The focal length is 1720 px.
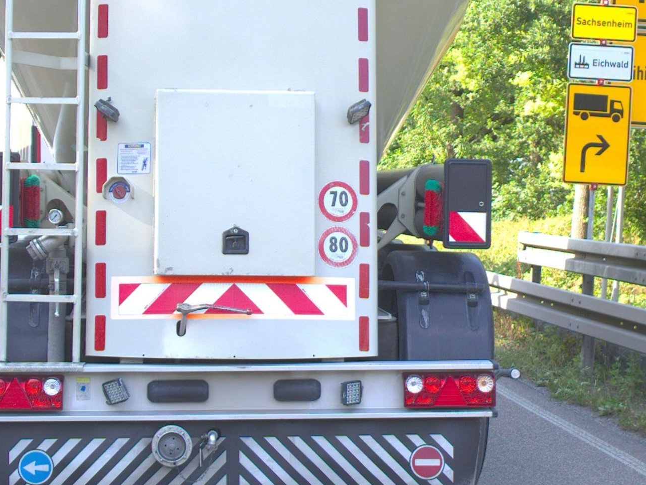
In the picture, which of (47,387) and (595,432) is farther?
(595,432)

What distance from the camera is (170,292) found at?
7812 millimetres

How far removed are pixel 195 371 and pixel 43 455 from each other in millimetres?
2027

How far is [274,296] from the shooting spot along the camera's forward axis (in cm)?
779

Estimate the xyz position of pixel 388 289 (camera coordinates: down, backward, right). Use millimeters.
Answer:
(214, -7863, 300)

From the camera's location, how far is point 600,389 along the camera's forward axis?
42.3 ft

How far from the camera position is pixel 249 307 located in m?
7.75

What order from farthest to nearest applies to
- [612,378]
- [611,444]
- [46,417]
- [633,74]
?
[633,74]
[612,378]
[611,444]
[46,417]

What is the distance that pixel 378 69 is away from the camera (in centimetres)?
803

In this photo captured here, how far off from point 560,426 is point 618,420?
419 millimetres

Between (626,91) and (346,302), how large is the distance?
807cm

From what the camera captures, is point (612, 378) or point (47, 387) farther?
point (612, 378)

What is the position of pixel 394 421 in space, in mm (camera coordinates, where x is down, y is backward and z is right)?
(811, -7836, 325)

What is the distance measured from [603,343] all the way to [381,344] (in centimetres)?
613

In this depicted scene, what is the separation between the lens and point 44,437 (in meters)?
7.76

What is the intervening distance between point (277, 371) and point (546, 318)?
222 inches

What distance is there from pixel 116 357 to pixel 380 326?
1220mm

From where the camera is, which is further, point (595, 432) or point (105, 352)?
point (595, 432)

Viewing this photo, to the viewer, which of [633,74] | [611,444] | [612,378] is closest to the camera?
[611,444]

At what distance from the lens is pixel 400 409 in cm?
787

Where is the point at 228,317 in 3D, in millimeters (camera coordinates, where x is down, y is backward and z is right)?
(334, -7784, -426)

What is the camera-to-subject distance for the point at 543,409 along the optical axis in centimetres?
1252

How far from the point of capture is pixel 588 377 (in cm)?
1333
